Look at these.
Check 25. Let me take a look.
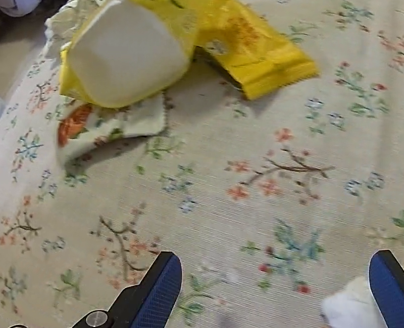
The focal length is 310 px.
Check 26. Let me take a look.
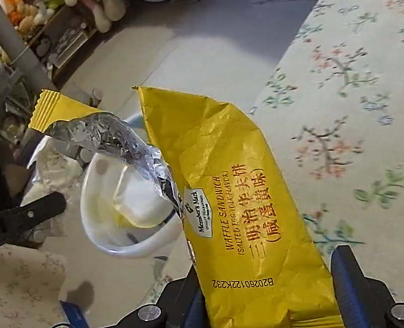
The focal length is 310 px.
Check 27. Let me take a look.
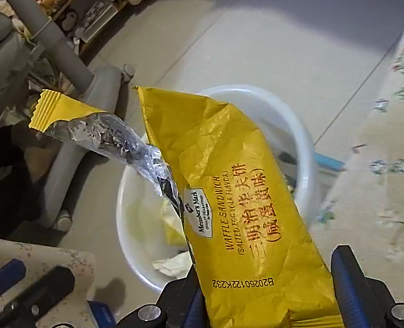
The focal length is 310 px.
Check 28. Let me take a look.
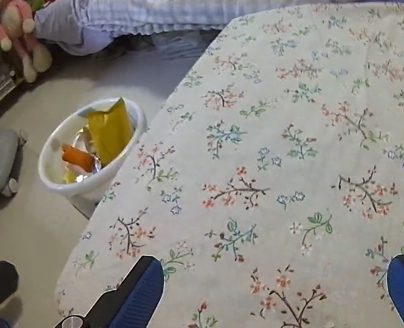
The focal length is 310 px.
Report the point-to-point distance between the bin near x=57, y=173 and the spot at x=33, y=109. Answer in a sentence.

The segment joining the bin near x=57, y=173 and the spot at x=33, y=109 has a length of 113.9 cm.

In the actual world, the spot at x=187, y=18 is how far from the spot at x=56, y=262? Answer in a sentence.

Measured in 3D, the distance from the spot at x=187, y=18 to the spot at x=56, y=262 is 70.9 cm.

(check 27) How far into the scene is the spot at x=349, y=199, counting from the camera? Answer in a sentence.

The image puts the spot at x=349, y=199 at a depth of 16.0 cm.

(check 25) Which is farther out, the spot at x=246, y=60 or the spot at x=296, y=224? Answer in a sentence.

Of the spot at x=246, y=60 and the spot at x=296, y=224, the one sitting further away is the spot at x=246, y=60.

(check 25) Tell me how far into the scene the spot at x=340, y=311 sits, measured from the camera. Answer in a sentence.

The camera sees the spot at x=340, y=311 at a depth of 12.0 cm.

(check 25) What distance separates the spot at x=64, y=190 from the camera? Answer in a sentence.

The image puts the spot at x=64, y=190 at a depth of 22.8 cm.

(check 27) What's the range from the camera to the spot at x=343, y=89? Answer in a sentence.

The spot at x=343, y=89 is at a depth of 56.0 cm.

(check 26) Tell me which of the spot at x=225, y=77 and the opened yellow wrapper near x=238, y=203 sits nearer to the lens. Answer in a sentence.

Comparing how far the spot at x=225, y=77 and the opened yellow wrapper near x=238, y=203 are from the camera, the nearer is the opened yellow wrapper near x=238, y=203.

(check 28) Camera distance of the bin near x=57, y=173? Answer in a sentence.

From where the picture was taken, the bin near x=57, y=173 is about 47.7 cm away.

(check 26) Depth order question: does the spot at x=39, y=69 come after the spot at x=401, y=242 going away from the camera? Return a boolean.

True

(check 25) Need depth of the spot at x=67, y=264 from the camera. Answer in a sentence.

The spot at x=67, y=264 sits 19.7 cm from the camera.

